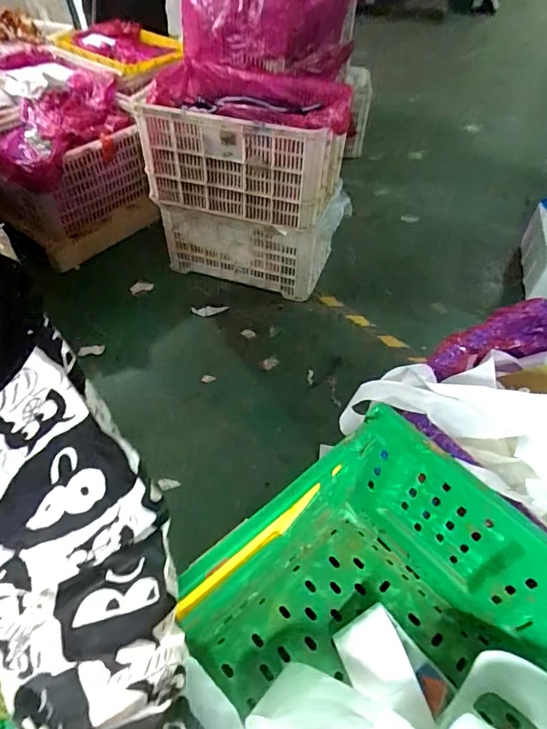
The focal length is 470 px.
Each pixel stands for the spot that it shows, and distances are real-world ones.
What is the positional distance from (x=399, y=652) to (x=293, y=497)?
0.231 metres

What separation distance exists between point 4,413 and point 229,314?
153.1cm

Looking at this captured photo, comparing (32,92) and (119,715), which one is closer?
(119,715)

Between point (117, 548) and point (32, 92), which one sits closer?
point (117, 548)

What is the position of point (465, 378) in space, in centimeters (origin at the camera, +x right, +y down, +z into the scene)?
(31.6, 2.3, 77.9)

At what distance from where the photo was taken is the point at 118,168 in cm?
180.2

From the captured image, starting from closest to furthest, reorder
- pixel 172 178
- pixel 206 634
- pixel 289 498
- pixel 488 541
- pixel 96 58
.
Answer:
pixel 289 498 → pixel 488 541 → pixel 206 634 → pixel 172 178 → pixel 96 58

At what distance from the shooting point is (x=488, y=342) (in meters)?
0.829

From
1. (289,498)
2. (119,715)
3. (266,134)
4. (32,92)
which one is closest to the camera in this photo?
(119,715)

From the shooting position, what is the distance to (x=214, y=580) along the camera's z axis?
410mm

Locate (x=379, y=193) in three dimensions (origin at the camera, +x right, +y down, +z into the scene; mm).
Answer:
(499, -806, 2235)

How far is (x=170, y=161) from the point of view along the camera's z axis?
1501 mm

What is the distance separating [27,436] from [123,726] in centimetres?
15.9

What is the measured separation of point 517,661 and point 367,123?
2631mm

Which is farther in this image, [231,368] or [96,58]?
[96,58]

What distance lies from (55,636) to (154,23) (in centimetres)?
275.2

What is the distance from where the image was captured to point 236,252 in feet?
5.690

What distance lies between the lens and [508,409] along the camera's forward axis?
71.4 centimetres

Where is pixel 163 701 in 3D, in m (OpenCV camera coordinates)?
(-0.059, 0.181, 0.254)

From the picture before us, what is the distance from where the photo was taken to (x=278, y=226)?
5.128 ft

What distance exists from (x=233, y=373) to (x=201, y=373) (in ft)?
0.370

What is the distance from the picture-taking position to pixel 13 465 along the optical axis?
19.7 centimetres

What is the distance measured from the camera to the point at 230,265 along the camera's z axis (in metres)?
1.809
